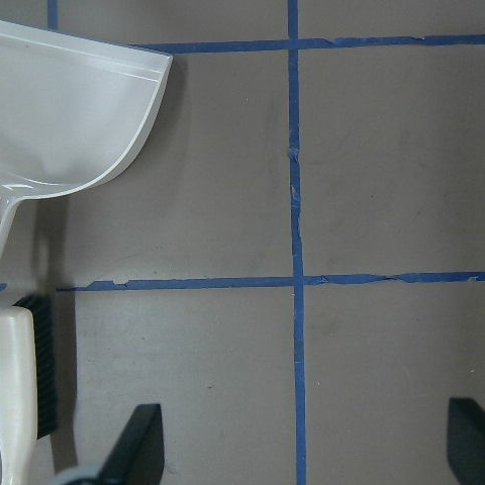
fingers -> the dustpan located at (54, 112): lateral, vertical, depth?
22.7 cm to the left; 15.3 cm up; 33.0 cm forward
